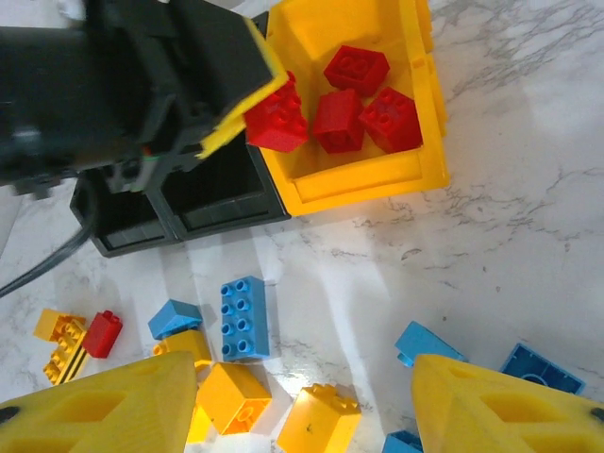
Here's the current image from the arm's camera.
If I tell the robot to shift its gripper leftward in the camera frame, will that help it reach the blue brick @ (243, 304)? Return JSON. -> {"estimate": "yes"}
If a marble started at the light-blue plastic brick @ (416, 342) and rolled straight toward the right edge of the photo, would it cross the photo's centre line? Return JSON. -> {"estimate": "no"}
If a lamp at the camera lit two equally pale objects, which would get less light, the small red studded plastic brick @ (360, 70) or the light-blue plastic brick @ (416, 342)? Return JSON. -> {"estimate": "the small red studded plastic brick"}
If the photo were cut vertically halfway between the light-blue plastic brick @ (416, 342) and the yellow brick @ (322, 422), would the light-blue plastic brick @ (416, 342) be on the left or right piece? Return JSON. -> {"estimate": "right"}
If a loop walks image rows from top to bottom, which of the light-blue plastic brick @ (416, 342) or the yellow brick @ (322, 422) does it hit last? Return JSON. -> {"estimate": "the yellow brick"}
